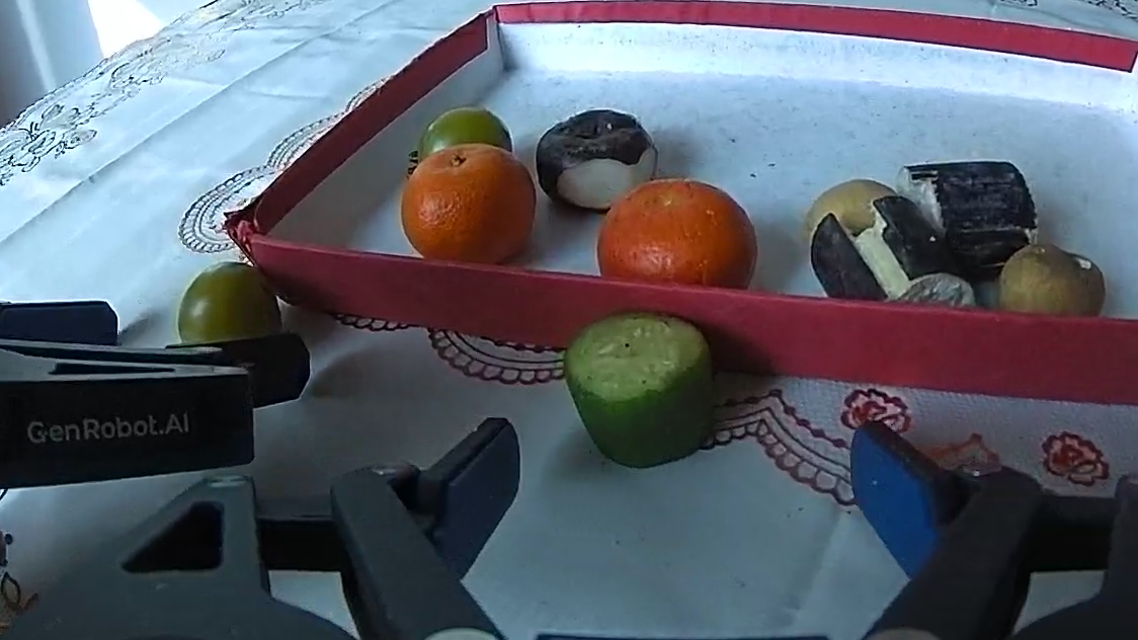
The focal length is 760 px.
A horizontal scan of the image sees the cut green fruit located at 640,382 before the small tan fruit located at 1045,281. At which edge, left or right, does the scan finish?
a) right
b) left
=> a
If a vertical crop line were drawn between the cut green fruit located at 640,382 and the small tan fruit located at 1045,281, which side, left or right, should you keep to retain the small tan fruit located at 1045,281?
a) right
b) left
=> a
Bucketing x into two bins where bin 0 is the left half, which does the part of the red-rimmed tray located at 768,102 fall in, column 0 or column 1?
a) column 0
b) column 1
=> b
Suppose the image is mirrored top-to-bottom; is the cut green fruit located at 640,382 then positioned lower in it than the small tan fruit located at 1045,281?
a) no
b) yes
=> a
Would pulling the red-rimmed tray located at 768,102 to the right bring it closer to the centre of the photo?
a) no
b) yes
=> a
